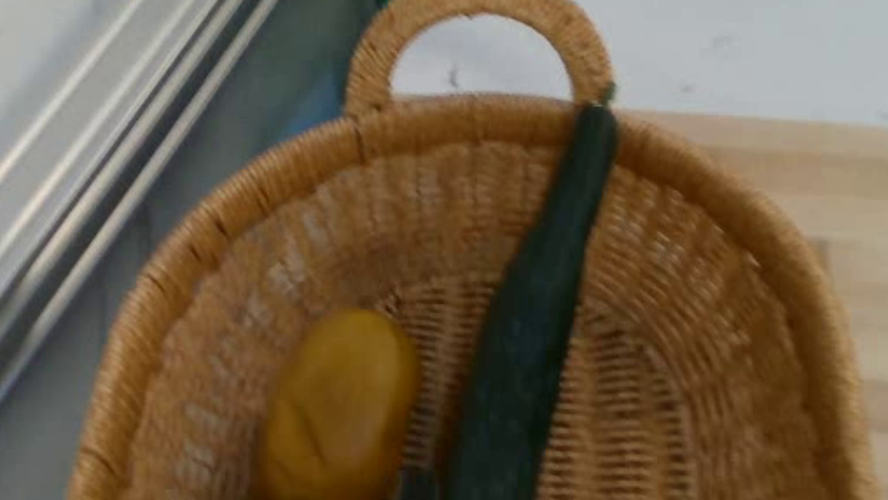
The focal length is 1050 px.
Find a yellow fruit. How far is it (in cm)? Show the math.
Location: (329, 446)
Opposite edges: (272, 407), (400, 447)
Size in pixels = sqrt((400 - 272)^2 + (447 - 407)^2) = 134 px
True size: about 4.8 cm
Depth = focal length * true size / size in pixels = 1050 * 4.8 / 134 = 37.6 cm
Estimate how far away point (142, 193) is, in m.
0.609
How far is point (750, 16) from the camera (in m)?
0.573
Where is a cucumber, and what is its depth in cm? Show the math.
Location: (528, 324)
Opposite edges: (478, 346), (563, 366)
Size in pixels = sqrt((563 - 478)^2 + (366 - 346)^2) = 87 px
True size: about 3.1 cm
Depth = focal length * true size / size in pixels = 1050 * 3.1 / 87 = 37.4 cm
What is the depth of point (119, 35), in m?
0.626
